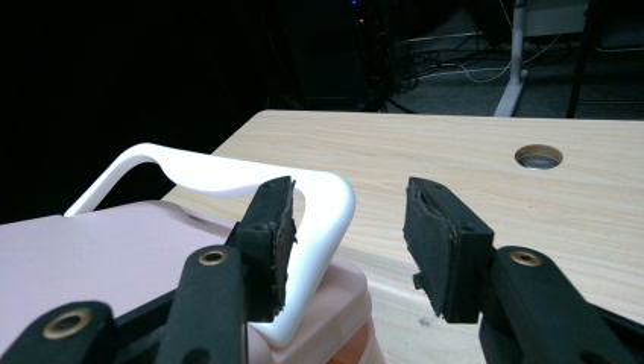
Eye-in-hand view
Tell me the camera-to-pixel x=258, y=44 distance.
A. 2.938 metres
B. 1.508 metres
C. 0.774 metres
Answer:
B
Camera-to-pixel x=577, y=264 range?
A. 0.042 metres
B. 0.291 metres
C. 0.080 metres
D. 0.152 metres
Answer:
B
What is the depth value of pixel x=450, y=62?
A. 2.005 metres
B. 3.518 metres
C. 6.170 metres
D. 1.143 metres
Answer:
A
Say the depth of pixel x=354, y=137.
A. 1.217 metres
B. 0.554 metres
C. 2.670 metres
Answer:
B
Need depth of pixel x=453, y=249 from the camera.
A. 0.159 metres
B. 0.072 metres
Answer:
B
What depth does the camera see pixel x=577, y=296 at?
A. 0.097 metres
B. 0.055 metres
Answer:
B
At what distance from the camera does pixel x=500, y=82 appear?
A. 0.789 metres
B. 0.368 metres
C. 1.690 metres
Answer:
C
